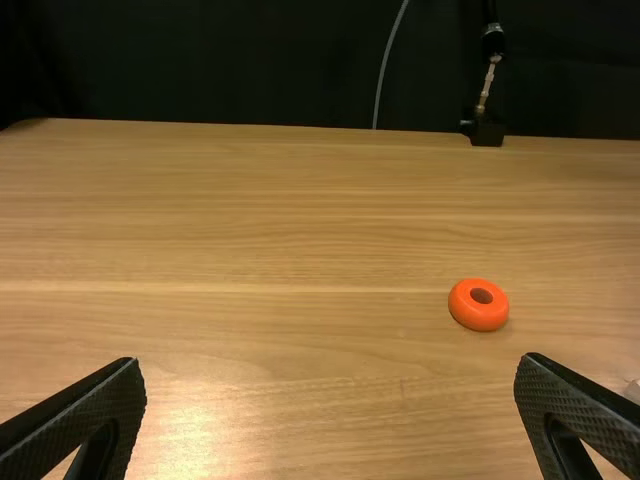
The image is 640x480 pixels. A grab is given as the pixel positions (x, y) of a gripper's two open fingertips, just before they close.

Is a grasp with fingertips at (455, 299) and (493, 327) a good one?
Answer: No

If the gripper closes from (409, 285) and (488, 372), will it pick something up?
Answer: No

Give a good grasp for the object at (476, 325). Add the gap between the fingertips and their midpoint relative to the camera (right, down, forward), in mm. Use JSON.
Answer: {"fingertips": [[434, 293], [520, 330]], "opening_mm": 65, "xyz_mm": [115, 56, 295]}

